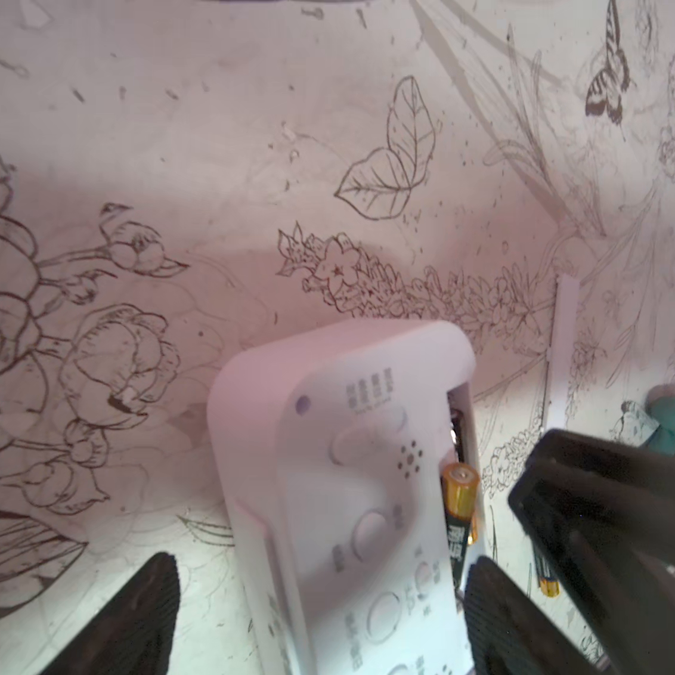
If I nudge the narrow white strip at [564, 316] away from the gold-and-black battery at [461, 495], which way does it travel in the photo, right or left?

right

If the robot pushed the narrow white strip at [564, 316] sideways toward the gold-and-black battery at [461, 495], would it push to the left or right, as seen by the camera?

left

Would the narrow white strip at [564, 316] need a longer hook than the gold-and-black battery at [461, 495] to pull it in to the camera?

yes

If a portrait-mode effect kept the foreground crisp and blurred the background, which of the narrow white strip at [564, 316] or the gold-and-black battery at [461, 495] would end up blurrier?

the narrow white strip

